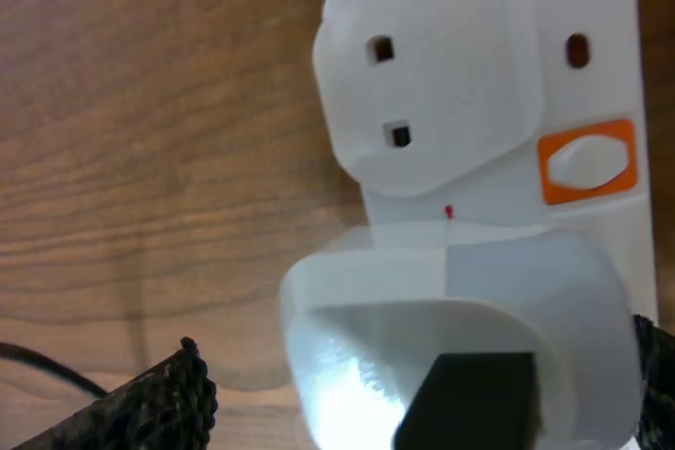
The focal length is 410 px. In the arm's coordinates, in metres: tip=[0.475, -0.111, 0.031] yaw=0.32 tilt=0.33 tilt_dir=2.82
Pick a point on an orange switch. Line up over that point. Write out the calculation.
Orange switch: pixel (588, 160)
Where the gripper would land: (395, 372)
Offset right in the picture ≈ 0.038 m
Offset up in the picture ≈ 0.049 m
Picture right, in the arm's axes = (cos(yaw), sin(yaw)) = (cos(0.32), sin(0.32)) = (0.949, 0.315)
Picture up, in the arm's axes = (-sin(yaw), cos(yaw)) = (-0.315, 0.949)
Move = offset right × picture right + offset up × picture up = 0.038 × (0.949, 0.315) + 0.049 × (-0.315, 0.949) = (0.021, 0.058) m
Goal = tip + move = (0.475, -0.111) + (0.021, 0.058) = (0.496, -0.053) m
Distance to move = √(0.021² + 0.058²) = 0.062 m
Lined up before moving (within 0.02 m)? 0.062 ≥ 0.02, so no
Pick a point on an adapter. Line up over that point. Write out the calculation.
Adapter: pixel (450, 313)
Where the gripper would land: (395, 372)
Offset right in the picture ≈ 0.015 m
Offset up in the picture ≈ 0.027 m
Picture right, in the arm's axes = (cos(yaw), sin(yaw)) = (cos(0.32), sin(0.32)) = (0.949, 0.315)
Picture up, in the arm's axes = (-sin(yaw), cos(yaw)) = (-0.315, 0.949)
Move = offset right × picture right + offset up × picture up = 0.015 × (0.949, 0.315) + 0.027 × (-0.315, 0.949) = (0.006, 0.030) m
Goal = tip + move = (0.475, -0.111) + (0.006, 0.030) = (0.481, -0.081) m
Distance to move = √(0.006² + 0.030²) = 0.031 m
Lined up before moving (within 0.02 m)? 0.031 ≥ 0.02, so no
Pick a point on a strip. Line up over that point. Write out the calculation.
Strip: pixel (600, 75)
Where the gripper would land: (395, 372)
Offset right in the picture ≈ 0.040 m
Offset up in the picture ≈ 0.066 m
Picture right, in the arm's axes = (cos(yaw), sin(yaw)) = (cos(0.32), sin(0.32)) = (0.949, 0.315)
Picture up, in the arm's axes = (-sin(yaw), cos(yaw)) = (-0.315, 0.949)
Move = offset right × picture right + offset up × picture up = 0.040 × (0.949, 0.315) + 0.066 × (-0.315, 0.949) = (0.017, 0.075) m
Goal = tip + move = (0.475, -0.111) + (0.017, 0.075) = (0.492, -0.036) m
Distance to move = √(0.017² + 0.075²) = 0.077 m
Lined up before moving (within 0.02 m)? 0.077 ≥ 0.02, so no
